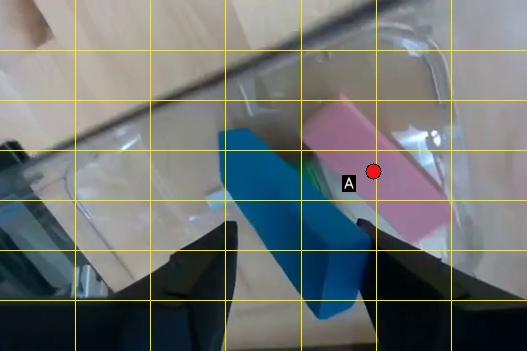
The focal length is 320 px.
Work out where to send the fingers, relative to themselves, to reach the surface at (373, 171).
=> 0.035 m right, 0.010 m up, 0.034 m forward
